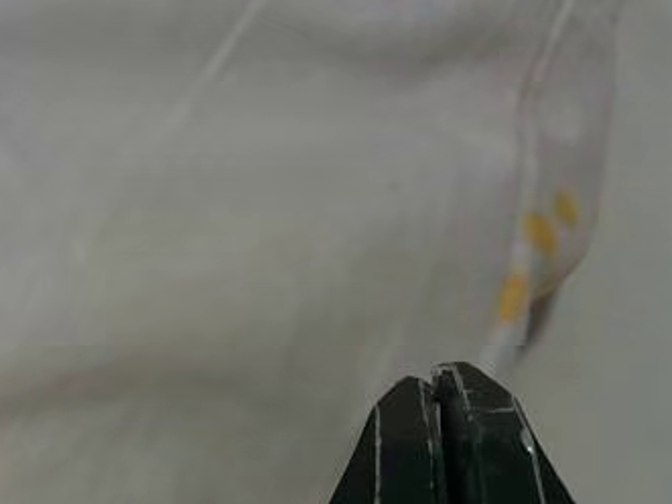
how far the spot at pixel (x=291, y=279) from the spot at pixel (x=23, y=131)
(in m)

Roughly 0.042 m in a straight line.

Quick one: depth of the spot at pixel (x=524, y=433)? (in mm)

82 mm.

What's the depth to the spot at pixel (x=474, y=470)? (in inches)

3.0 in, roughly.

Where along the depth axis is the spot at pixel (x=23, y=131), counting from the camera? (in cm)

I'd say 11.7 cm.

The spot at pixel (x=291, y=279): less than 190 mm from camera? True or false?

True

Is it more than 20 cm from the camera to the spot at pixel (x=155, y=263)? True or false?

False

